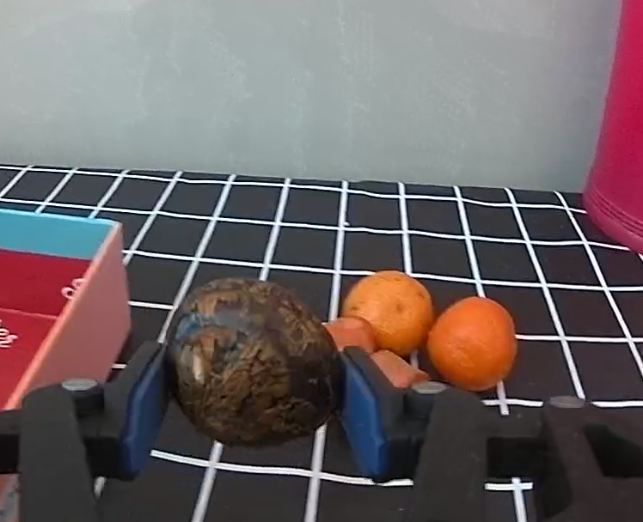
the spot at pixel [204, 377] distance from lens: 0.109 meters
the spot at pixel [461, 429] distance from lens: 0.084 meters
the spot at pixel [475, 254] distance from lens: 0.366 meters
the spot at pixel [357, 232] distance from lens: 0.382 meters
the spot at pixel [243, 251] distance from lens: 0.358 meters
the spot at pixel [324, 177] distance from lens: 0.479 meters
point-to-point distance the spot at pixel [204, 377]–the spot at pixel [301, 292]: 0.220 meters
